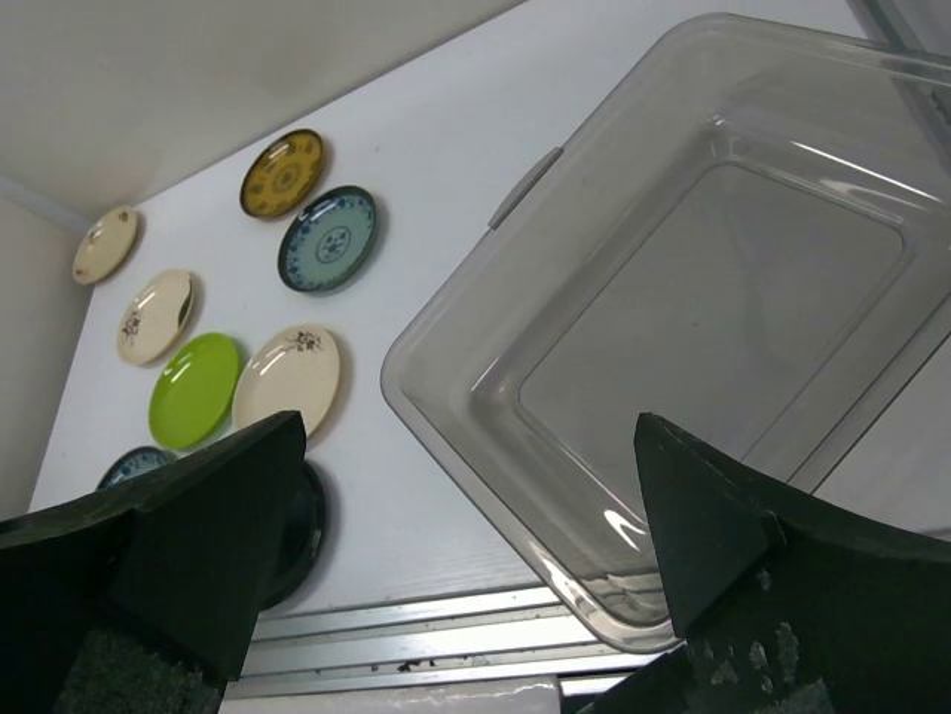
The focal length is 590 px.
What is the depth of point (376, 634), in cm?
49.8
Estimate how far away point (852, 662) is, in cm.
6.3
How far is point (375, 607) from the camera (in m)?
0.503
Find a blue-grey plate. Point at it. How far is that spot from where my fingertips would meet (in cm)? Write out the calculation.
Where the fingertips would meet: pixel (465, 427), depth ≈ 14.9 cm
Blue-grey plate: pixel (329, 241), depth ≈ 72.4 cm
Ahead = object depth − fingertip depth = 72.4 − 14.9 = 57.5 cm
Right of the fingertips ≈ -19.2 cm
Down from the fingertips ≈ -15.7 cm
Distance = √(ahead² + right² + down²) = √(57.5² + (-19.2)² + (-15.7)²) = 62.6 cm
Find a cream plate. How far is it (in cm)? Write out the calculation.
Position in the image: (156, 316)
Opposite edges: (119, 354), (194, 279)
Apparent size = √((194 − 119)² + (354 − 279)²) = 106 px
Actual size ≈ 15.4 cm
Distance = focal length × actual size ÷ apparent size = 590 × 15.4 ÷ 106 = 85.7 cm
